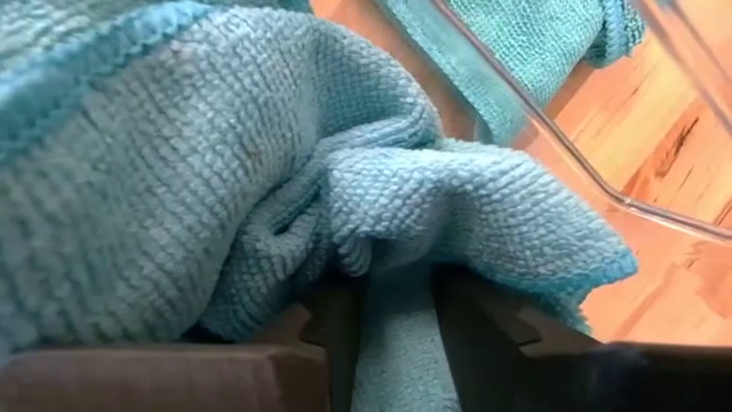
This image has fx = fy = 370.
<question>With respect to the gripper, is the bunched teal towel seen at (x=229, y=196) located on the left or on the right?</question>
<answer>Left.</answer>
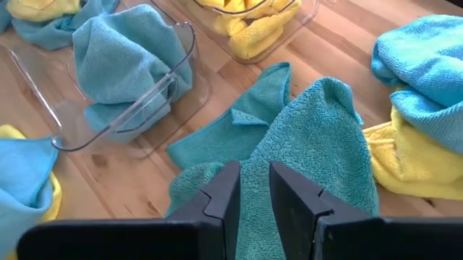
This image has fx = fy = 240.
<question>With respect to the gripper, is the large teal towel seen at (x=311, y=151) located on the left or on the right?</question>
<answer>Right.</answer>
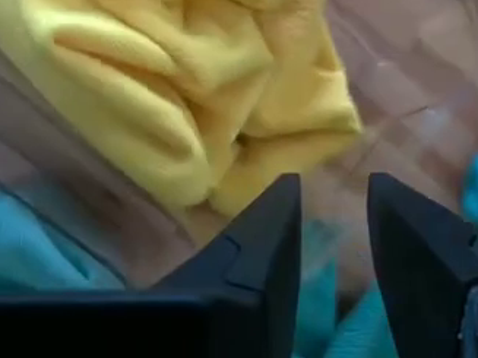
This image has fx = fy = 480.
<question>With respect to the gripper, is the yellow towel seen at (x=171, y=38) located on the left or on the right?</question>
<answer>Left.</answer>
